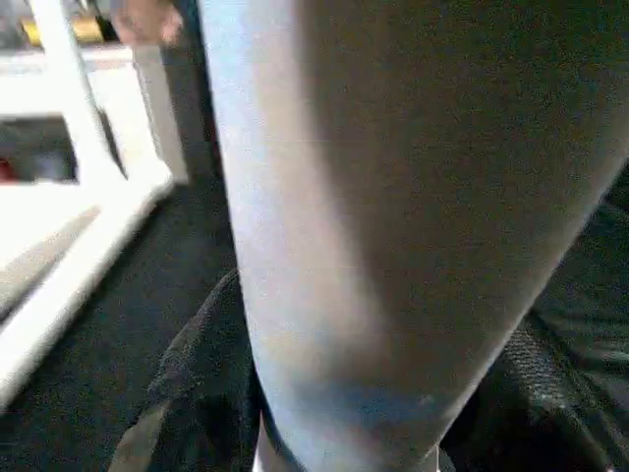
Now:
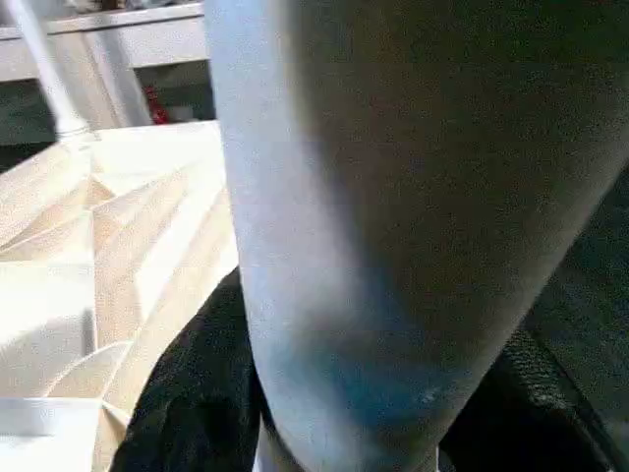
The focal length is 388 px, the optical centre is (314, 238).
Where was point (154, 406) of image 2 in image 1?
on the gripper
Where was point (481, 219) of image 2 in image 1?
on the gripper
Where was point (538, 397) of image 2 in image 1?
on the gripper
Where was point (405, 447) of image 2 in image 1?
on the gripper
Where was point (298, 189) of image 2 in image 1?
moved
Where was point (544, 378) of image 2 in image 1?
on the gripper
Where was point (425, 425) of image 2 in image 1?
on the gripper
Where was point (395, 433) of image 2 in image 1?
on the gripper
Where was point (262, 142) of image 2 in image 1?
moved
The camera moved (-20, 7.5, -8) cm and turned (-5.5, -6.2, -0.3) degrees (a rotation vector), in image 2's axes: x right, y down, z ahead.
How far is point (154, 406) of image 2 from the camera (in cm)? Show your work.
Match in image 1: it moves with the camera, so can't triangulate
Estimated depth: about 6.3 cm
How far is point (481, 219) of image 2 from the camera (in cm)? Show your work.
Match in image 1: it moves with the camera, so can't triangulate
Estimated depth: about 4.3 cm
